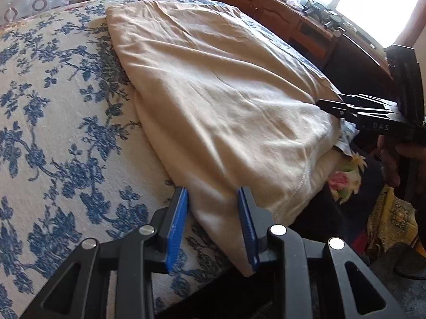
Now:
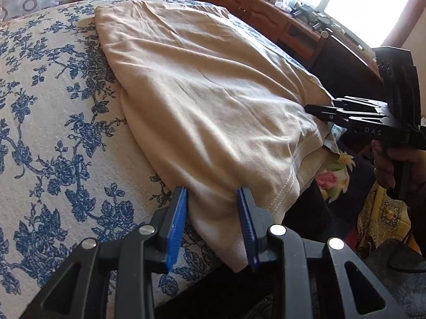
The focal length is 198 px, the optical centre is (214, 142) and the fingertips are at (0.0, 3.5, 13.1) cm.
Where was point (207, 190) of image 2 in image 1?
[219, 196]
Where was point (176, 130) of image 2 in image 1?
[190, 135]
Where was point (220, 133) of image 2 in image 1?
[234, 137]
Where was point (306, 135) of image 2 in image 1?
[320, 138]
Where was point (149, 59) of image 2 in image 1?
[163, 61]
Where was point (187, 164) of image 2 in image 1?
[201, 169]
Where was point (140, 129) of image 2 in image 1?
[154, 133]
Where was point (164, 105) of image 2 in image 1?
[178, 109]
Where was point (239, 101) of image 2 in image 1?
[253, 104]
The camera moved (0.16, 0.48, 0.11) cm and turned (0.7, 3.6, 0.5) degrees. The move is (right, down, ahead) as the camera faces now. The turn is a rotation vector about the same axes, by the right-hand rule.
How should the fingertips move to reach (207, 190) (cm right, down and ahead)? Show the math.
Same point in image 1: (219, 196)
Lens distortion: small
Corrected for the turn = (219, 196) rotated by (-0.7, -3.6, -0.5) degrees = (207, 199)
Parallax in y = 199 − 190 = 9 px, too small to triangulate
Depth ≈ 12.0 cm
Right of the camera = (x − centre x) × depth ÷ focal length = (207 − 214) × 12.0 ÷ 198 = -0.4 cm
Down from the camera = (y − centre y) × depth ÷ focal length = (190 − 142) × 12.0 ÷ 198 = 2.9 cm
From the fingertips = (right, down, depth) − fingertips = (-0.4, 2.9, 12.0) − (0.0, 3.5, 13.1) = (-0.4, -0.6, -1.1) cm
Between the fingers? yes
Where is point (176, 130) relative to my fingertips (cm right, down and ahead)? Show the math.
Same point in image 1: (190, 135)
Lens distortion: small
Corrected for the turn = (190, 135) rotated by (-0.7, -3.6, -0.5) degrees = (177, 138)
Parallax in y = 138 − 130 = 8 px, too small to triangulate
Depth ≈ 13.3 cm
Right of the camera = (x − centre x) × depth ÷ focal length = (176 − 214) × 13.3 ÷ 198 = -2.6 cm
Down from the camera = (y − centre y) × depth ÷ focal length = (130 − 142) × 13.3 ÷ 198 = -0.8 cm
From the fingertips = (right, down, depth) − fingertips = (-2.6, -0.8, 13.3) − (0.0, 3.5, 13.1) = (-2.6, -4.3, 0.2) cm
Between the fingers? no
